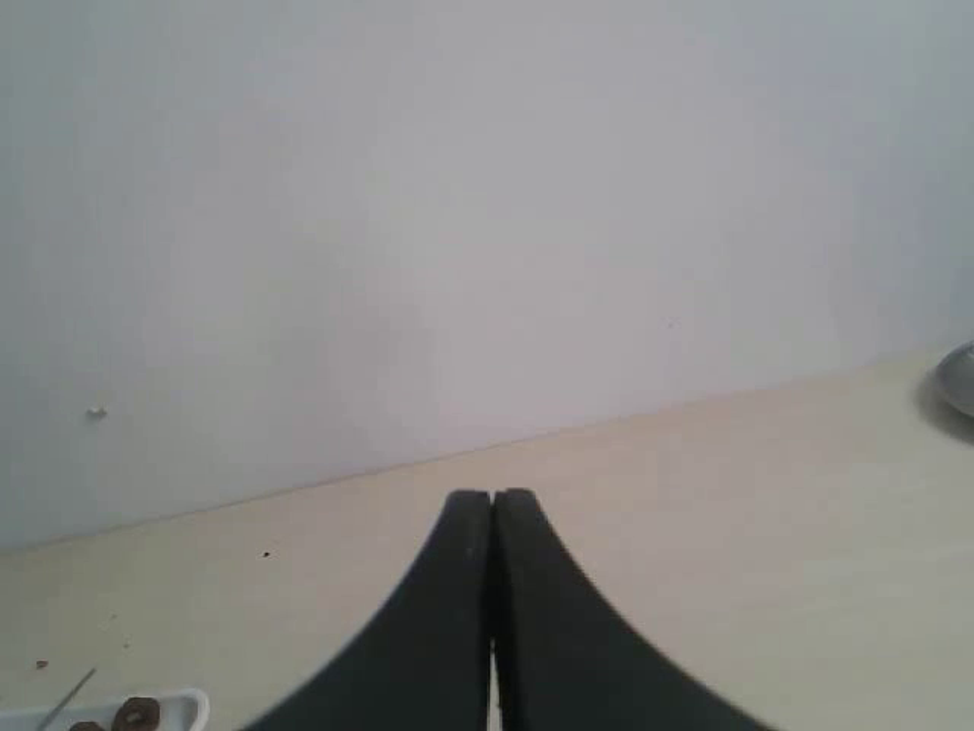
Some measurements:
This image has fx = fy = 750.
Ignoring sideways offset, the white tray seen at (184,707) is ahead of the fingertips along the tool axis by 25.0 centimeters.
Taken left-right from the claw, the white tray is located 17.8 centimeters left.
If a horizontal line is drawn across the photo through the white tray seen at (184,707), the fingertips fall above it.
